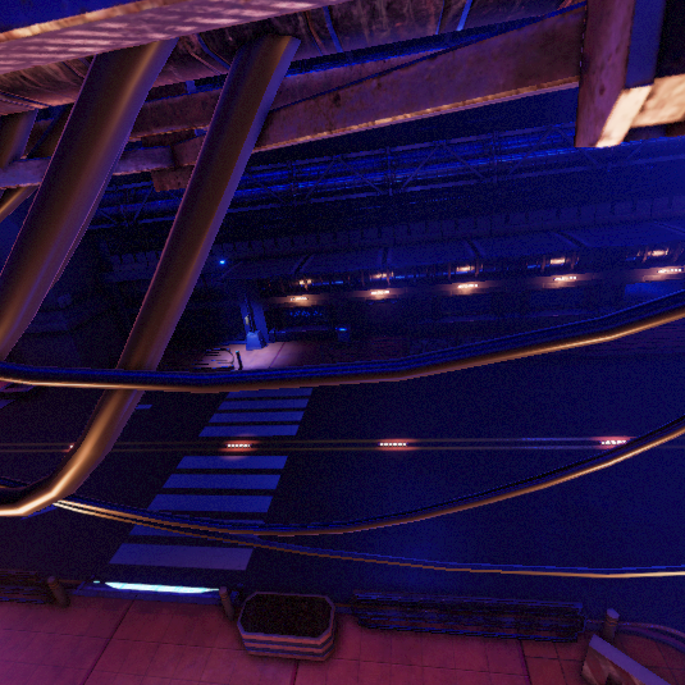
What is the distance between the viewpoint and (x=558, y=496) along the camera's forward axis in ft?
43.4

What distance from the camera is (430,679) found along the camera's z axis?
29.5ft

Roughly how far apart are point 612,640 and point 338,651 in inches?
235

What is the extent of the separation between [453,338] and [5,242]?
24.8 meters

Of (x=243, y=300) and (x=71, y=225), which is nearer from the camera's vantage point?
(x=71, y=225)

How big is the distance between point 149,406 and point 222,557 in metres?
11.5

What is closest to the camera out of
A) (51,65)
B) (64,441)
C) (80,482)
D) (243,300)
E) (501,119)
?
(51,65)

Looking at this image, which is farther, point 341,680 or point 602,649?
point 341,680

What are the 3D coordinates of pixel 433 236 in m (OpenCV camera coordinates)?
(5.01, -5.88, 22.60)

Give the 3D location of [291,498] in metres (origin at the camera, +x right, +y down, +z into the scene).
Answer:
(-1.80, 5.46, 14.42)

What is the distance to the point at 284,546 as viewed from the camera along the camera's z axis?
3.13 metres

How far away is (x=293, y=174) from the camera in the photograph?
2158 centimetres

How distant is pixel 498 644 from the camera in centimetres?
944

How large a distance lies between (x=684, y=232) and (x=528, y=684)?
18601 mm

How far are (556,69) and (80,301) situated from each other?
95.8 feet

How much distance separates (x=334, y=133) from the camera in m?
1.48

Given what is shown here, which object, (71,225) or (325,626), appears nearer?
(71,225)

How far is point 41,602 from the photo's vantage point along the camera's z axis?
11593mm

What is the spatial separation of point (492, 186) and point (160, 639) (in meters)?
22.5

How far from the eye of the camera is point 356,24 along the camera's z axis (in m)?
1.50

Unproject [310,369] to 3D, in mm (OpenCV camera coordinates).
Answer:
(-140, 116, 1777)

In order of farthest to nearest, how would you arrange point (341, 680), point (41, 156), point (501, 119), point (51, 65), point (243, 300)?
point (501, 119) > point (243, 300) > point (341, 680) > point (41, 156) > point (51, 65)

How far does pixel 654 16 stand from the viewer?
641 millimetres
